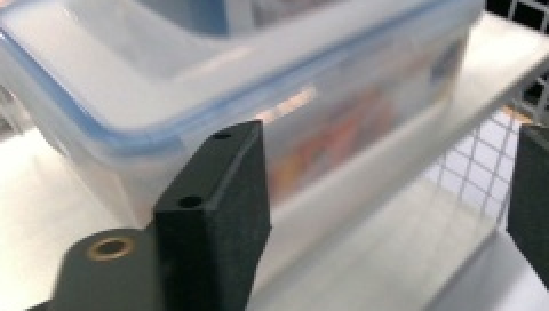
camera proximity the spot at (396, 72) vs the spot at (412, 259): the spot at (396, 72)
lens-to-spot at (282, 188) distance: 20.3 centimeters
distance from camera to the spot at (154, 46): 18.4 centimeters
the spot at (378, 24) depth (from camera): 18.9 centimeters
the spot at (200, 72) camera distance: 16.8 centimeters
the spot at (378, 24) to the spot at (154, 46) straight line: 8.2 centimeters
estimated 3D distance, the spot at (396, 72) to the spot at (200, 72): 8.6 centimeters
